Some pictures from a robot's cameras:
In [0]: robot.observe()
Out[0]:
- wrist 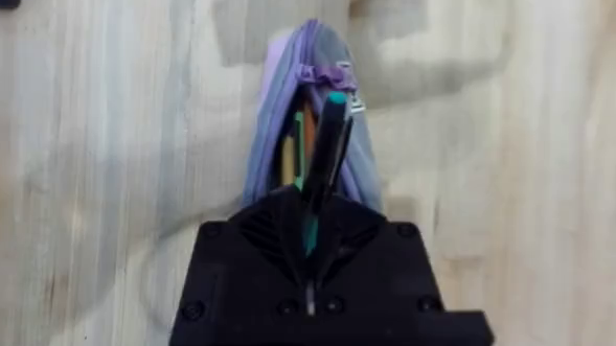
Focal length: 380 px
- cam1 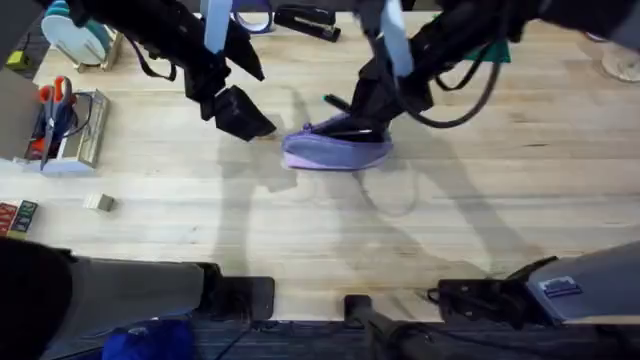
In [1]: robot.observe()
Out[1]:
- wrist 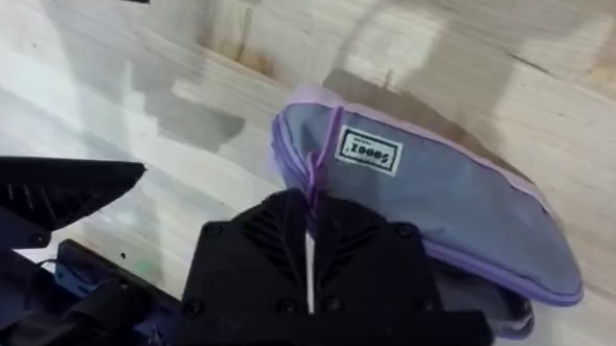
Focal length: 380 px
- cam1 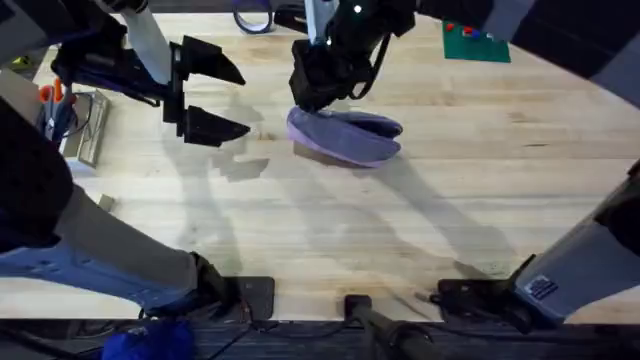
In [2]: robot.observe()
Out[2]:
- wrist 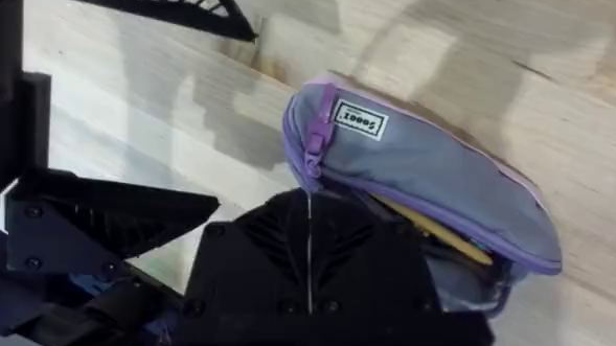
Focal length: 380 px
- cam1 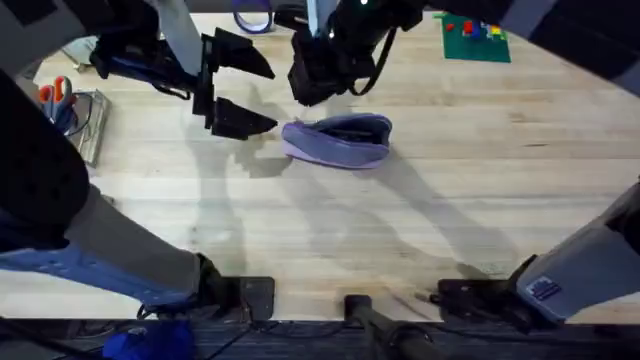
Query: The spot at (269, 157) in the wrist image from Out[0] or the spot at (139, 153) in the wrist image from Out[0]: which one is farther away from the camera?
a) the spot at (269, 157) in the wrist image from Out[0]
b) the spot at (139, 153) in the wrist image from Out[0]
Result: b
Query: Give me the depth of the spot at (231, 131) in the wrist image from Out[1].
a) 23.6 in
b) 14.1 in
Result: b
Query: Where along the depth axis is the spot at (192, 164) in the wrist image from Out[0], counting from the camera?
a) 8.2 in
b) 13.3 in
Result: b
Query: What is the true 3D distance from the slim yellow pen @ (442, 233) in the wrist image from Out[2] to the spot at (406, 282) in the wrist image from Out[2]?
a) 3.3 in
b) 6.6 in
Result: b
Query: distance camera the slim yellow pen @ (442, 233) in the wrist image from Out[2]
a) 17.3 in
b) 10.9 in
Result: b
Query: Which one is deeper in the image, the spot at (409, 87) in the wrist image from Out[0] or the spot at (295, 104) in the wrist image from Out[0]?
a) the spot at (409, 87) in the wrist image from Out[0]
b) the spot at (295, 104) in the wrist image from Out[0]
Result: a
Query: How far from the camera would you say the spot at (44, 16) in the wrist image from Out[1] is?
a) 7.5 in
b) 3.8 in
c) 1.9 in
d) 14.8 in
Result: d
